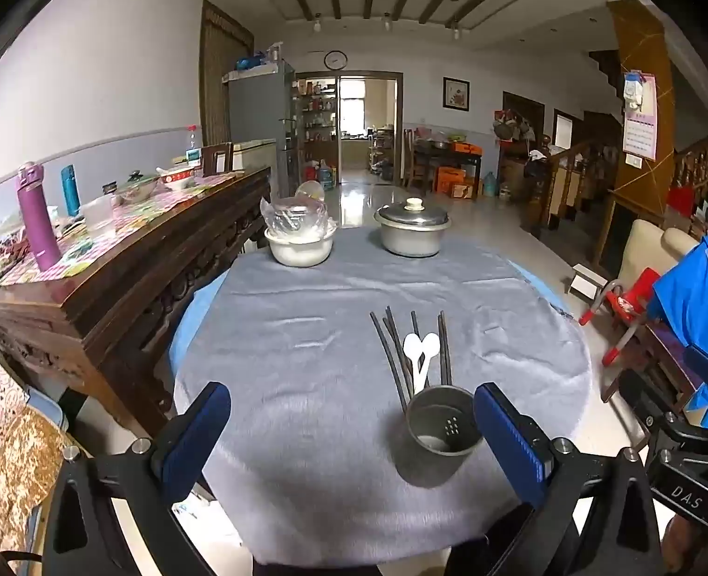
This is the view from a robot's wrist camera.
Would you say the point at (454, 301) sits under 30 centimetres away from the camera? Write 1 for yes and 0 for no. 0
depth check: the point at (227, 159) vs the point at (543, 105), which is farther The point at (543, 105)
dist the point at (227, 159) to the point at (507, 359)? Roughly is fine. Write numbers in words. One hundred fifty-four centimetres
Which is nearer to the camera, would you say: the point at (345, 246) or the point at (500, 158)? The point at (345, 246)
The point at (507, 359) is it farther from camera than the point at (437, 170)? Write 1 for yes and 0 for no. 0
